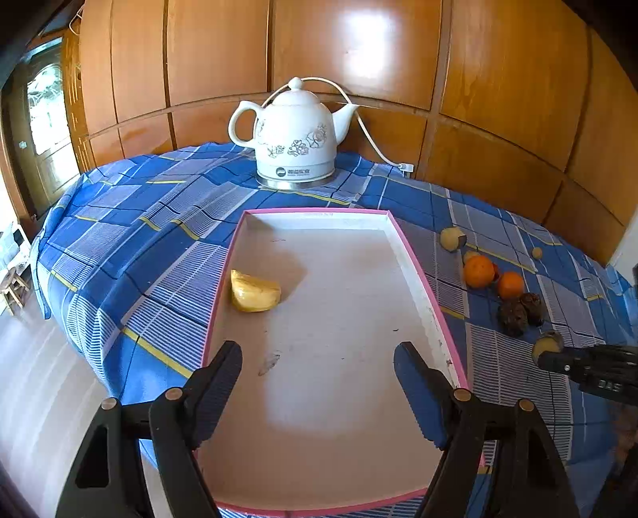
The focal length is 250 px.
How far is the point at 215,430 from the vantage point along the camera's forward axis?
0.464ft

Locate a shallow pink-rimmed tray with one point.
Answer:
(414, 255)

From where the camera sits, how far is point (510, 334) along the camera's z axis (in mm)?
209

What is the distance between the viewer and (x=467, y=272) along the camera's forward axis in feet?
0.847

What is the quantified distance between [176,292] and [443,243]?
345 millimetres

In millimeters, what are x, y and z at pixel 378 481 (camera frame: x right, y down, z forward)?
(42, 139, 121)

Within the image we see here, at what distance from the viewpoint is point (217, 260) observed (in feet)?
0.892

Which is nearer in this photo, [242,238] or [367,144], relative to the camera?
[242,238]

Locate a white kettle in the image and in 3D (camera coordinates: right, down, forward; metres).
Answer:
(293,135), at (-0.038, -0.227, 0.342)

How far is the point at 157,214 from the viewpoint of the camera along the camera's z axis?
328 millimetres

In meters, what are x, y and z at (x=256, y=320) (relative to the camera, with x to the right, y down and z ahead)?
(-0.054, 0.038, 0.213)

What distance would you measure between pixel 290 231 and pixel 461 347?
0.787 feet

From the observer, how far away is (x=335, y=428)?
0.494ft

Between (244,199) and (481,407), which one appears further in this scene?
(244,199)

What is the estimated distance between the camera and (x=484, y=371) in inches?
7.20

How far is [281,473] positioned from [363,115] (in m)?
0.608

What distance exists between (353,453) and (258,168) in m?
0.446

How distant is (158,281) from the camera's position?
243mm

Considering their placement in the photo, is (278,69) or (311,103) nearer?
(311,103)
